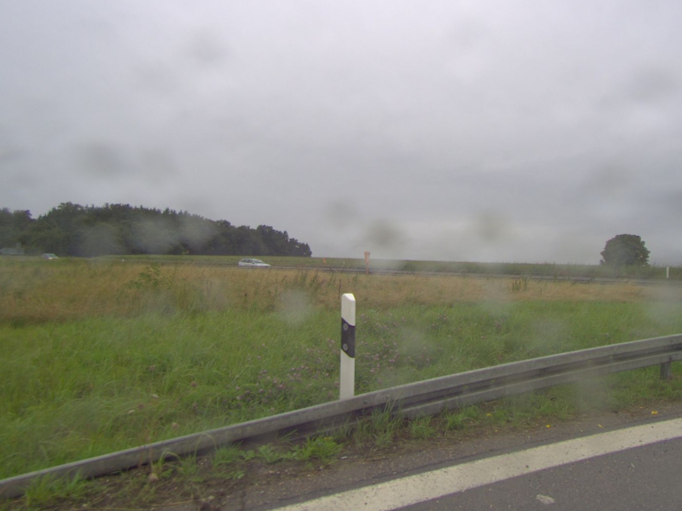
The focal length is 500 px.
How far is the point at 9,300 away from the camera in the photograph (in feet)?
33.3

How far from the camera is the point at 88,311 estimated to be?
32.3 feet

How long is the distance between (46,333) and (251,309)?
3742 mm

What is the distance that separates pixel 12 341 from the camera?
21.2 feet

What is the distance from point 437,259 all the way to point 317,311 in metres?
41.2

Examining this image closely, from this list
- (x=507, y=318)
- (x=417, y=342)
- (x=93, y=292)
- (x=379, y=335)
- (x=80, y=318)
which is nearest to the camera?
(x=417, y=342)

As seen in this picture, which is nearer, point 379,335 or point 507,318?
point 379,335

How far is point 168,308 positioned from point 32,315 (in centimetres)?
237

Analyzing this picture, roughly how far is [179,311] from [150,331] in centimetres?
240

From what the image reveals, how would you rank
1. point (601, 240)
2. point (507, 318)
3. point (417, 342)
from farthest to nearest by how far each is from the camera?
1. point (601, 240)
2. point (507, 318)
3. point (417, 342)

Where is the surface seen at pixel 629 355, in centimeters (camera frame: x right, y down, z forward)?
(321, 106, 557)

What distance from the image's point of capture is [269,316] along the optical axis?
29.8ft

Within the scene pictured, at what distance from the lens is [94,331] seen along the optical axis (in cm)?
749

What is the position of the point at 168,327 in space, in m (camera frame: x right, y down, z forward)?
(-2.73, 1.10, 8.03)

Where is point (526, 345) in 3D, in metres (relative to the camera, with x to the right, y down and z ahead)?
(2.73, 1.27, 7.39)

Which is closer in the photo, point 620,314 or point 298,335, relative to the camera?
point 298,335

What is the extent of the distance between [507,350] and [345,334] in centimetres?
239

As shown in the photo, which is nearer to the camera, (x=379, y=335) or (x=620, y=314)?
(x=379, y=335)

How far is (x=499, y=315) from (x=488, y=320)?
0.80 feet

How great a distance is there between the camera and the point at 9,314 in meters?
8.98

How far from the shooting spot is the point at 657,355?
5.84m

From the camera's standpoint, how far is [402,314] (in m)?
9.35

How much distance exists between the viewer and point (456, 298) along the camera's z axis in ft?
39.8
